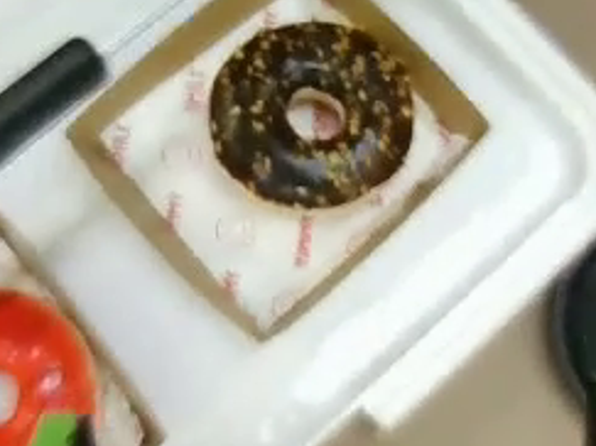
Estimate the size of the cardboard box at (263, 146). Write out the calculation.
Real size ≈ 14.9 cm
Endpoints: (157, 248), (392, 23)
Size in pixels = √((392 − 157)² + (248 − 23)²) = 325 px
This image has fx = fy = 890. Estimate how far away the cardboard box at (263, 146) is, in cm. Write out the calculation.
Depth = focal length × real size ÷ size in pixels = 890 × 14.9 ÷ 325 = 40.8 cm
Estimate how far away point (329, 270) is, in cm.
39.7
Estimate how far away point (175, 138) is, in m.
0.413
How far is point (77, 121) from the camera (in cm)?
39.1
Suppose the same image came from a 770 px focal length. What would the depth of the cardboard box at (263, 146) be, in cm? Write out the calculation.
Depth = focal length × real size ÷ size in pixels = 770 × 14.9 ÷ 325 = 35.3 cm
